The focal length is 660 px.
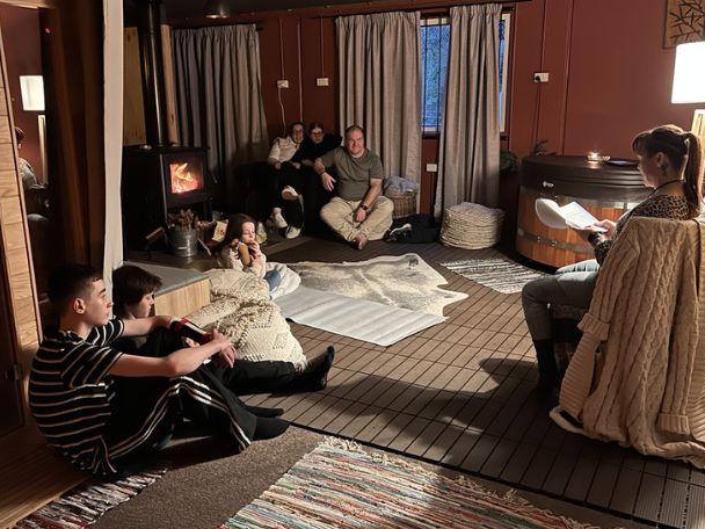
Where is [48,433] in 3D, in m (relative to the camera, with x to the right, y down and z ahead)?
(-0.97, 0.54, 2.09)

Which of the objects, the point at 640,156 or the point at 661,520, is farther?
the point at 640,156

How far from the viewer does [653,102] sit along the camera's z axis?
208 inches

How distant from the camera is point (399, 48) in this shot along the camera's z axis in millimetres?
6181

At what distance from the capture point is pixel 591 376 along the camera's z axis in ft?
7.88

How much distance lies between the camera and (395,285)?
4389 mm

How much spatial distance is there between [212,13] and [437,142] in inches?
92.7

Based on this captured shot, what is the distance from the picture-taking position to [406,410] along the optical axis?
266 cm

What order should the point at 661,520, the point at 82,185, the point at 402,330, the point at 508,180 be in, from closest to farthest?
the point at 661,520, the point at 82,185, the point at 402,330, the point at 508,180

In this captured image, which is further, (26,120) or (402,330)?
(402,330)

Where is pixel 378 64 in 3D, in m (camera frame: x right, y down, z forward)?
(0.25, -1.91, 6.27)

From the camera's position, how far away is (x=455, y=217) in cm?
551

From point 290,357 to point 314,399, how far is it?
231 mm

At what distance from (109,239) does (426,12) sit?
15.2 ft

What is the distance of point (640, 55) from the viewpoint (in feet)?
17.2

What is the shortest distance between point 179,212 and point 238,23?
259 cm

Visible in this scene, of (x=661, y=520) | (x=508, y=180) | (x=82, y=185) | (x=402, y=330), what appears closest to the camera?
(x=661, y=520)

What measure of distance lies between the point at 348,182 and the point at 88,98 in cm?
365

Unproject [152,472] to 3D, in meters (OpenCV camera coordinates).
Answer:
(-0.67, 0.70, 2.20)

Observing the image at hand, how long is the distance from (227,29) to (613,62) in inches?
154

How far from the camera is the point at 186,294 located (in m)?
3.28

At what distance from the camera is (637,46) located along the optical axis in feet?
17.2

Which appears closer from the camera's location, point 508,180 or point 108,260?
point 108,260
